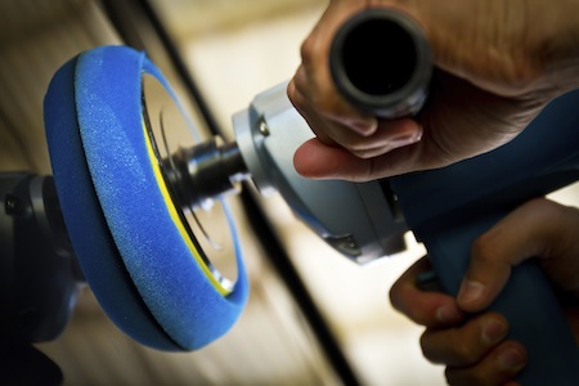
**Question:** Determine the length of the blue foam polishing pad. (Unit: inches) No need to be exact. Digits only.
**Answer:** 5

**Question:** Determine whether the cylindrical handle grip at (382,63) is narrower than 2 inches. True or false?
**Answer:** true

